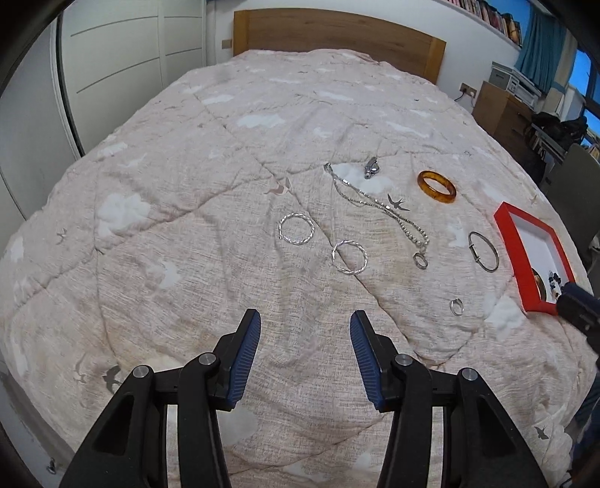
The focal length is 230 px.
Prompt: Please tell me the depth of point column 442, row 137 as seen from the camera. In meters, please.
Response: around 0.547 m

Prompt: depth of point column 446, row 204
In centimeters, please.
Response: around 31.4 cm

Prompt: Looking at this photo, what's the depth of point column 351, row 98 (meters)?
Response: around 0.624 m

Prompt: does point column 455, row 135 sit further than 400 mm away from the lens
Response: yes

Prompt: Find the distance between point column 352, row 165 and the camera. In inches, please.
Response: around 13.4 in

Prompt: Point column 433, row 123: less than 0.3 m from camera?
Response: no

